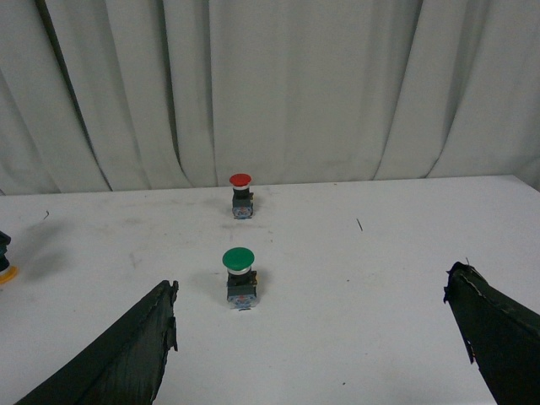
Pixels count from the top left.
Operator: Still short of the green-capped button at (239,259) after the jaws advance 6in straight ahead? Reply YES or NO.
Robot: YES
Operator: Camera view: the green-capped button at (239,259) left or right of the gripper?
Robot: left
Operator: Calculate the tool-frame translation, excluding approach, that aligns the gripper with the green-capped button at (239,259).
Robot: 1.8in left, 7.3in down
